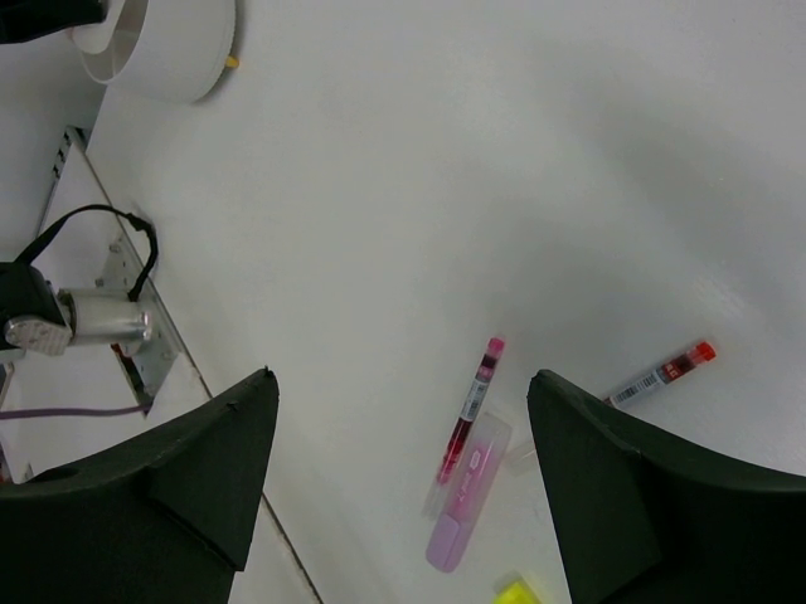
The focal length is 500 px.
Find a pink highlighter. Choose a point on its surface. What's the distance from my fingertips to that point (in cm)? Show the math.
Where the fingertips would meet: at (402, 380), depth ≈ 14.9 cm
Pink highlighter: at (488, 443), depth ≈ 32.5 cm
Ahead = object depth - fingertip depth = 32.5 - 14.9 = 17.6 cm
Right of the fingertips ≈ 5.3 cm
Down from the fingertips ≈ 6.8 cm
Distance = √(ahead² + right² + down²) = √(17.6² + 5.3² + 6.8²) = 19.6 cm
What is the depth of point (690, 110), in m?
0.259
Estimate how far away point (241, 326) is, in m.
0.493
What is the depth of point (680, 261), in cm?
26.4
